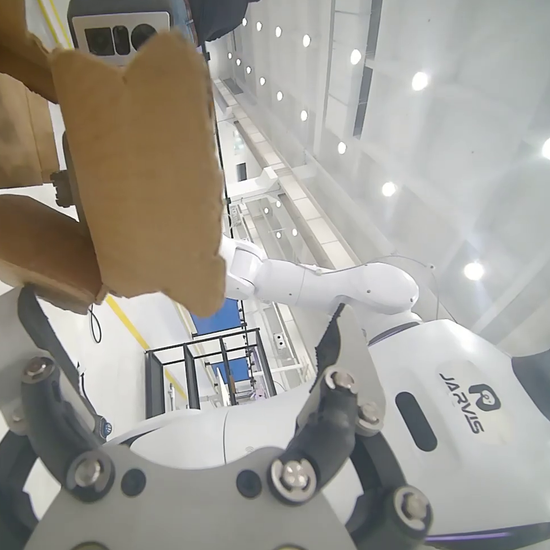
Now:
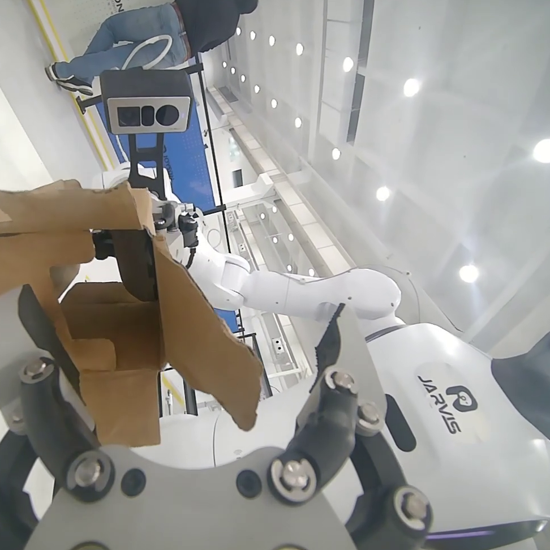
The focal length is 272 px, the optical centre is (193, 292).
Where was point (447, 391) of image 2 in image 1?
[470, 390]
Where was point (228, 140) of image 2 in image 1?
[233, 133]
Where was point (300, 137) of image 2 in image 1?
[305, 130]
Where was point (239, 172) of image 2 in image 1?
[243, 165]
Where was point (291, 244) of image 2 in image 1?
[295, 239]
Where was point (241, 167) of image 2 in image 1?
[246, 160]
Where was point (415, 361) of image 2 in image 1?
[436, 358]
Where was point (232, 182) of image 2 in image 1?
[236, 176]
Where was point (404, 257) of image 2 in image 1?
[409, 253]
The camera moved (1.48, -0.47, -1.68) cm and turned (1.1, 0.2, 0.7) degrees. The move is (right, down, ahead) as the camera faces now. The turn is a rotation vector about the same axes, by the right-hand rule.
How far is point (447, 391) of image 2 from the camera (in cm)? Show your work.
Match in image 1: (470, 390)
Lens distortion: too large to triangulate
Depth by eye ~ 30.7 cm
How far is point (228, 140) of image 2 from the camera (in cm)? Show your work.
Match in image 1: (233, 133)
Lens distortion: small
Without the rotation = (233, 133) rotated by (-1.1, -0.2, -0.7) degrees = (230, 140)
Parallax in x = 230 - 228 = 2 px, too small to triangulate
Depth by eye ~ 593.2 cm
